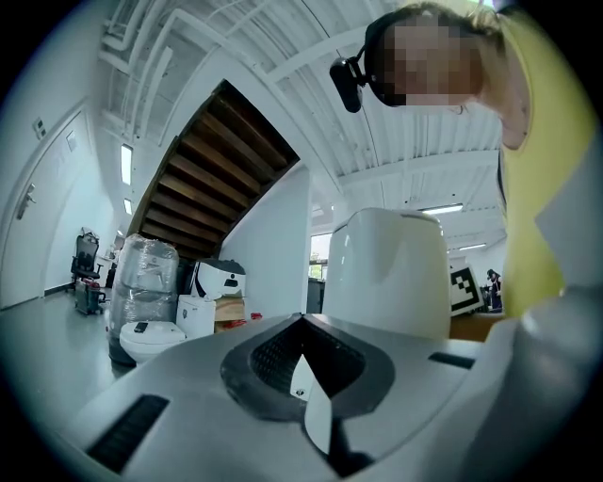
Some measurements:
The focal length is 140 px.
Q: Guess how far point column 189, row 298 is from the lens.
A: Approximately 93.7 cm
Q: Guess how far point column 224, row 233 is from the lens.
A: Approximately 219.8 cm
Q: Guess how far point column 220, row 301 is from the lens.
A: Approximately 108.7 cm
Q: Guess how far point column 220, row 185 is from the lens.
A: Approximately 163.7 cm
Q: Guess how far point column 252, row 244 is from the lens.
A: Approximately 192.7 cm
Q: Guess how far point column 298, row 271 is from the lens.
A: Approximately 141.0 cm
